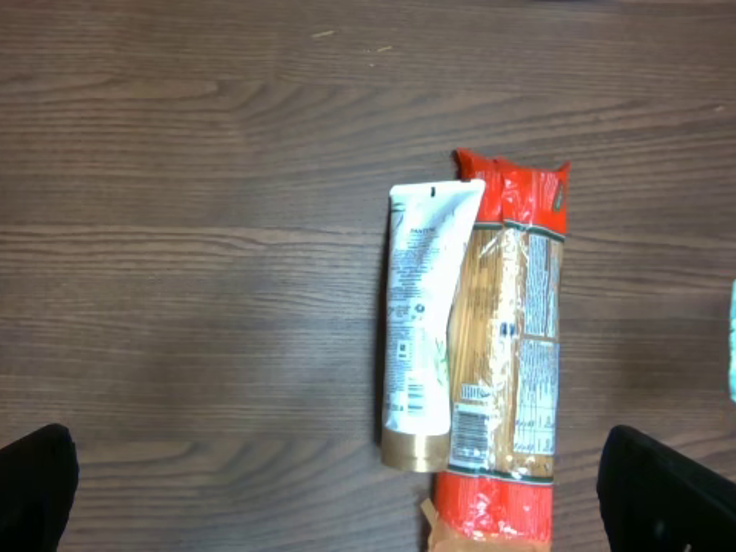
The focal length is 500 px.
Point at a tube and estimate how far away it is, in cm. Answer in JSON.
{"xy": [434, 207], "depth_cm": 37.3}
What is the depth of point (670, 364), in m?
0.408
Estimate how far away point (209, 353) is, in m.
0.378
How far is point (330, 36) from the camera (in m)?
0.417
